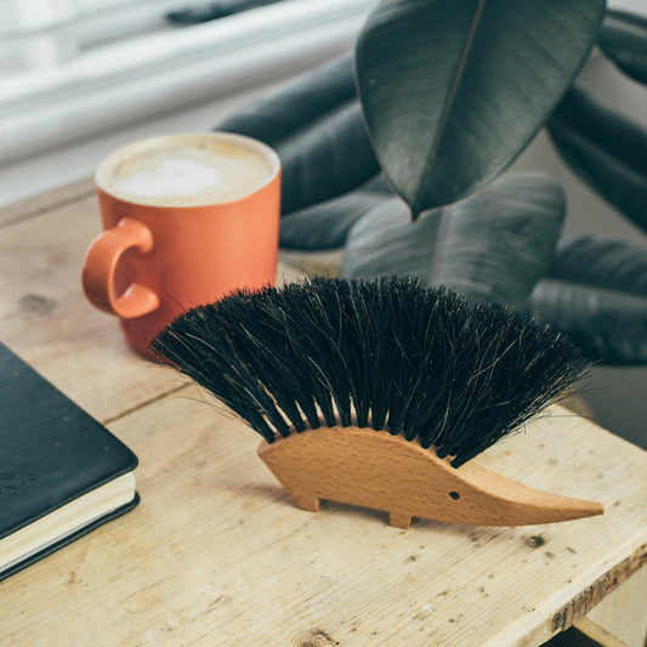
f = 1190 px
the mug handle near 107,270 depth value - 529 mm
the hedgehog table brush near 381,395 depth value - 453 mm
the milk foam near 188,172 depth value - 579 mm
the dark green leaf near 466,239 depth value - 637 mm
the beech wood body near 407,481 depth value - 466 mm
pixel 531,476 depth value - 510 mm
